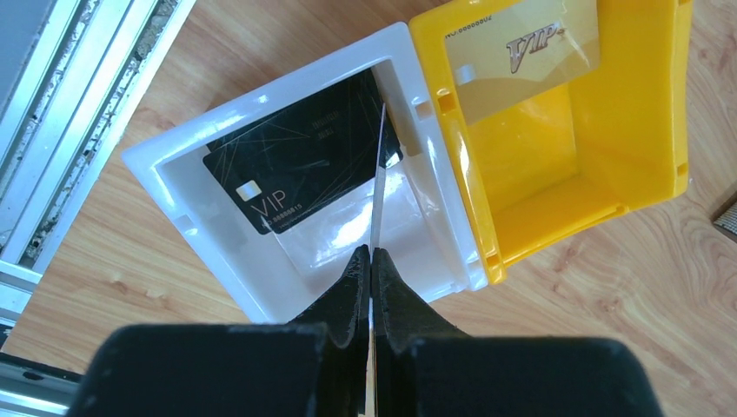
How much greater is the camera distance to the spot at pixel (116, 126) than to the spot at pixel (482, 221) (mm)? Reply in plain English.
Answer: The spot at pixel (116, 126) is farther from the camera than the spot at pixel (482, 221) by 40 mm.
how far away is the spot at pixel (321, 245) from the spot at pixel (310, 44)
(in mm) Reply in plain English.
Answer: Going straight from the spot at pixel (310, 44) to the spot at pixel (321, 245) covers 131 mm.
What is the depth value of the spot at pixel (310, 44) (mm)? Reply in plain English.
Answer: The camera's distance to the spot at pixel (310, 44) comes out to 208 mm.
